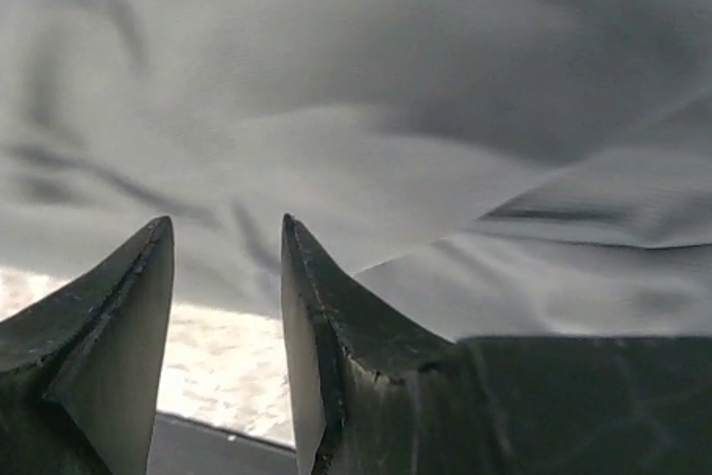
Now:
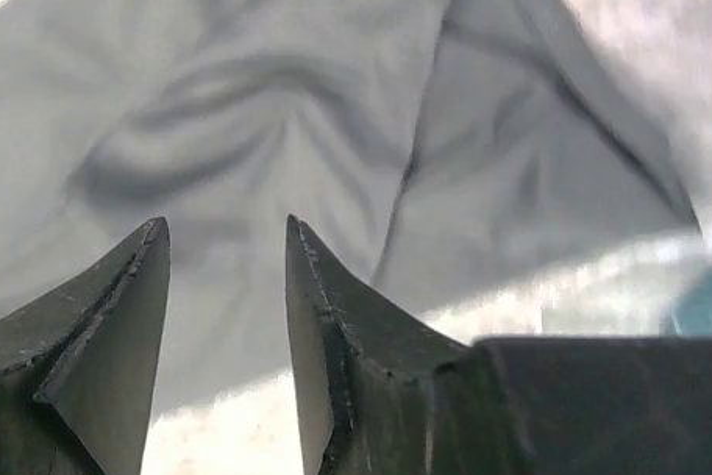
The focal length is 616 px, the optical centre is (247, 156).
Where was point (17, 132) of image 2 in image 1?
out of view
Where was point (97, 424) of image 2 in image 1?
on the gripper
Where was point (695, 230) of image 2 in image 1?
out of view
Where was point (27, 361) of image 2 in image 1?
on the gripper
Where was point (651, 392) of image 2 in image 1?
on the gripper
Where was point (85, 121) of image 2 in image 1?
out of view
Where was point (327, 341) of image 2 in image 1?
on the gripper
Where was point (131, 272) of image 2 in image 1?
on the gripper
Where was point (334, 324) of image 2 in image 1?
on the gripper
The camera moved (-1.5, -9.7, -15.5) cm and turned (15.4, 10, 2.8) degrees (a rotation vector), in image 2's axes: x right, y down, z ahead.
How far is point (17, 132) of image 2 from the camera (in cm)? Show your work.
Same point in image 1: out of view, so can't triangulate
Estimated depth ≈ 29.2 cm
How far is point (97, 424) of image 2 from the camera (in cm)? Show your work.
Same point in image 1: it moves with the camera, so can't triangulate
Estimated depth ≈ 8.4 cm
